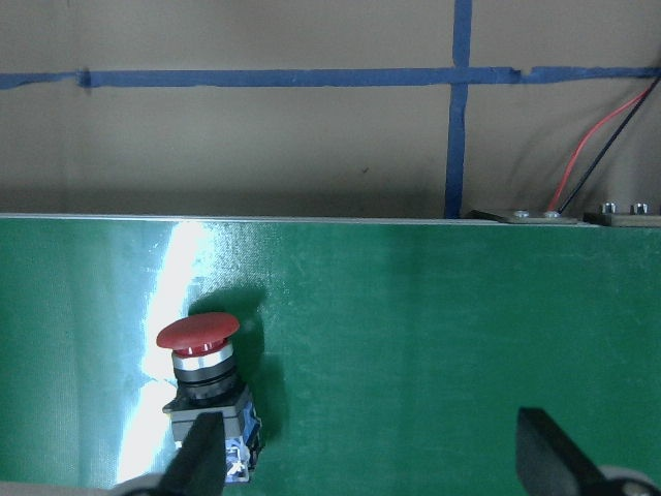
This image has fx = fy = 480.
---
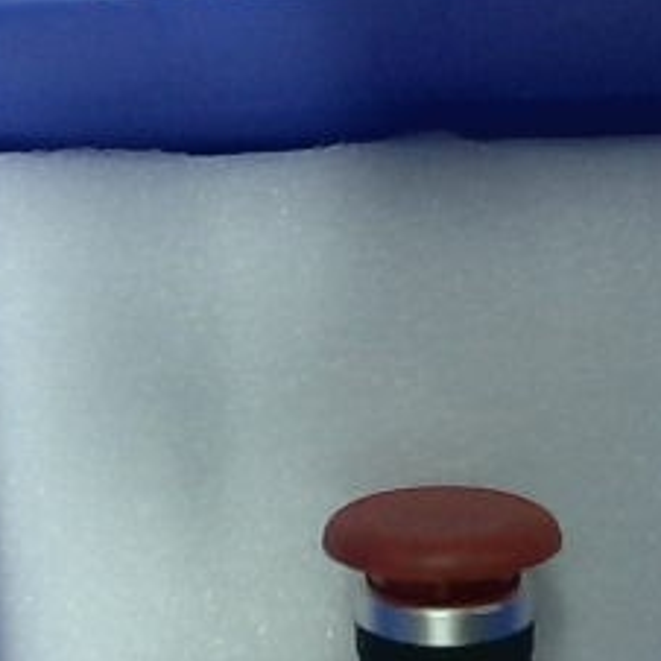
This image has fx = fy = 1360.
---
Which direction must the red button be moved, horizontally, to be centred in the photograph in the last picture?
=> Left.
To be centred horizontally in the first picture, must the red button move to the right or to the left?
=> Right.
